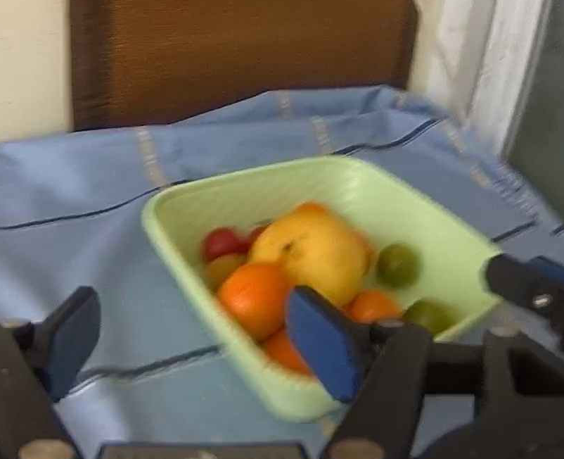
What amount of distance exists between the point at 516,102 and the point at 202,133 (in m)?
0.35

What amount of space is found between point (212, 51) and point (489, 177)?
0.990 ft

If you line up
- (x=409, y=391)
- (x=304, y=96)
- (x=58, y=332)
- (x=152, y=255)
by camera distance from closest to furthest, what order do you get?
(x=409, y=391), (x=58, y=332), (x=152, y=255), (x=304, y=96)

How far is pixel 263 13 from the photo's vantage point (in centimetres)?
44.8

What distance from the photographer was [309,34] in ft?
1.60

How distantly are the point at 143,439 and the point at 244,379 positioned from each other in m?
0.06

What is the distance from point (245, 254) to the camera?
1.066ft

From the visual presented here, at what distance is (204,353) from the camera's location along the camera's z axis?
11.01 inches

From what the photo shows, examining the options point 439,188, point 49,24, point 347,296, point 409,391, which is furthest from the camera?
point 439,188

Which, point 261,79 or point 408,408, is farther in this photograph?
point 261,79

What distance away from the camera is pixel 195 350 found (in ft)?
0.92

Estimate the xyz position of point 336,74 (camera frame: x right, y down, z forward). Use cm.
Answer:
(6.0, -16.1, 53.5)

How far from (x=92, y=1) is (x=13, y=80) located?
98 millimetres

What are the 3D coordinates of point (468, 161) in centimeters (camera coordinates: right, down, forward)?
(19.3, -6.5, 51.3)

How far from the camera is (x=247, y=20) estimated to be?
44.5 cm

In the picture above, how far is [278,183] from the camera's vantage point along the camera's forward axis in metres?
0.36

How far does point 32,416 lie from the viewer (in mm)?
67

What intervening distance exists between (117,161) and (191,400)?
0.23 meters

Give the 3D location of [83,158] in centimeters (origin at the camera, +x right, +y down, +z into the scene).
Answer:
(-16.2, -5.7, 40.6)

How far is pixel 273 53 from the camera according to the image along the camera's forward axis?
0.48 m

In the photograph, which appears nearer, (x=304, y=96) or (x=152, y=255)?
(x=152, y=255)

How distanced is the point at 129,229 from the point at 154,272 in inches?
1.97

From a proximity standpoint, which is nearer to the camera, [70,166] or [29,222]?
[29,222]
